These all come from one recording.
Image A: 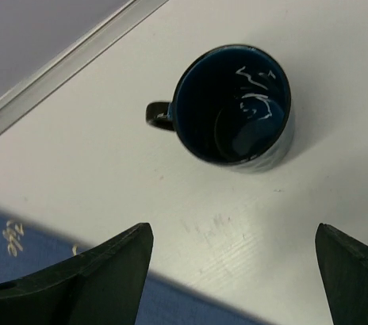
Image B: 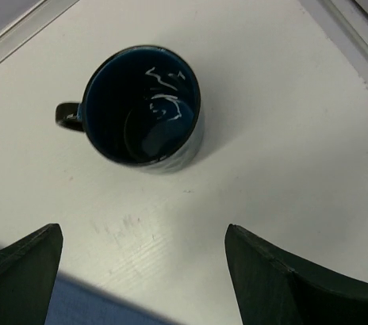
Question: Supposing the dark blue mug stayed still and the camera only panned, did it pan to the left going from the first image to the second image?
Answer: no

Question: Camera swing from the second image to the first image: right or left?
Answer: left

